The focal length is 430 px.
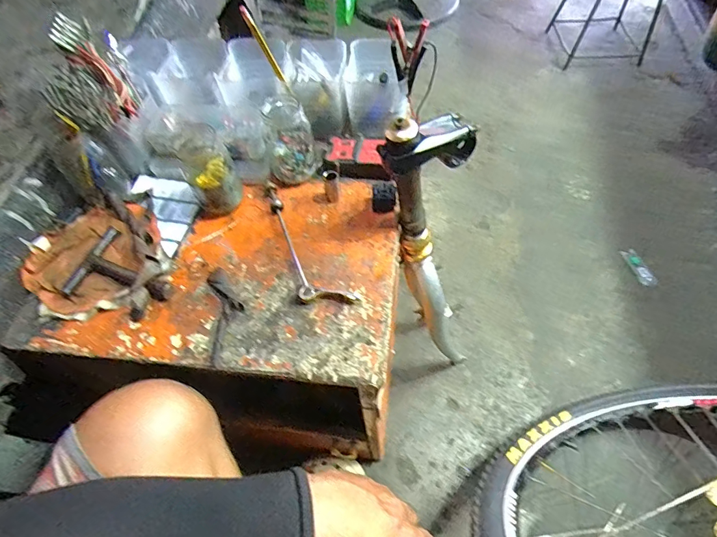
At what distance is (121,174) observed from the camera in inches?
22.56

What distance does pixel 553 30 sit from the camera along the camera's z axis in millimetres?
1573

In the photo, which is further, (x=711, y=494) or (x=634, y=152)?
(x=634, y=152)

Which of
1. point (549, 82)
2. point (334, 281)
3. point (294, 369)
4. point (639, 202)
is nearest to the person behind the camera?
point (294, 369)

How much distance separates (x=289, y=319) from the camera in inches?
18.82

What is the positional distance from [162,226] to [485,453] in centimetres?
70.2

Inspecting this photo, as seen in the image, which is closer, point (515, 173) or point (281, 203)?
point (281, 203)

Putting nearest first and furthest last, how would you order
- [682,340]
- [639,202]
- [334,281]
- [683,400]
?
[334,281] → [683,400] → [682,340] → [639,202]

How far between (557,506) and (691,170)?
38.57 inches

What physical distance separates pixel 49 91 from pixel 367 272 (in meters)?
0.43

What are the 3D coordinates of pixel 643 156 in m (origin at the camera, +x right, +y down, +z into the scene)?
(0.818, -0.323, 1.224)

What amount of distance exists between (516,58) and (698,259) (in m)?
0.92

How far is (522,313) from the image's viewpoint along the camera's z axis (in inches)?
38.30

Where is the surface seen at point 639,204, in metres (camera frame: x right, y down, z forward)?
(0.751, -0.171, 1.138)

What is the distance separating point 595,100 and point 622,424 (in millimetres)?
1037

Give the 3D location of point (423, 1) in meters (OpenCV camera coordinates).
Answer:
(0.251, -1.036, 1.652)

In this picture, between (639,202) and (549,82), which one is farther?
(549,82)

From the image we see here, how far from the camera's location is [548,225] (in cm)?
110.4

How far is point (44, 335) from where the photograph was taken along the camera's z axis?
489 millimetres

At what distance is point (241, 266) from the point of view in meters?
0.52

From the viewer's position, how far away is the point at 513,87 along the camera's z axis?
1.43m

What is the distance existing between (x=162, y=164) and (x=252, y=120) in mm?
145

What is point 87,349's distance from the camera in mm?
474
